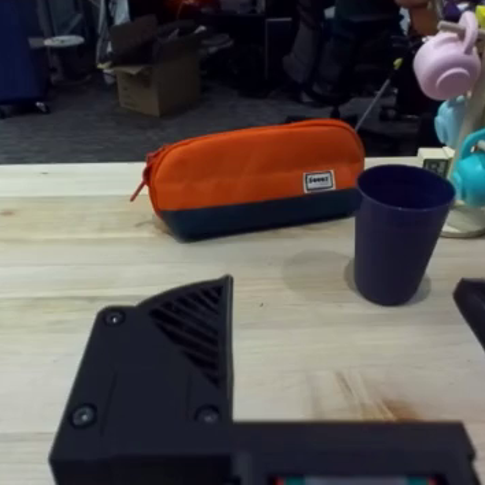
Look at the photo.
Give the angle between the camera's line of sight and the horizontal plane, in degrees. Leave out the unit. 35
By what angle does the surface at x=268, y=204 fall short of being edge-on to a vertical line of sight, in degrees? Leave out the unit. 9
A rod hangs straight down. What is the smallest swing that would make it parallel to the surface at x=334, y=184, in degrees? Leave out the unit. 26
